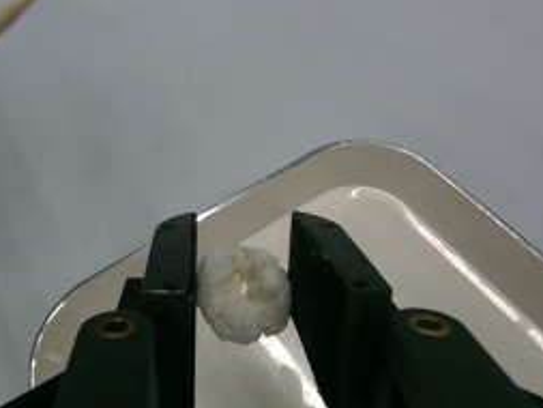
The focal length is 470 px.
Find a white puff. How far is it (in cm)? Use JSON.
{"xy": [241, 286], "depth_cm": 8.6}
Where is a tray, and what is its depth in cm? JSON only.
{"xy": [460, 269], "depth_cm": 15.6}
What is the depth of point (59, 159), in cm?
20.8
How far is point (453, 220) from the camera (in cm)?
15.7
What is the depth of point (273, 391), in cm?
14.2
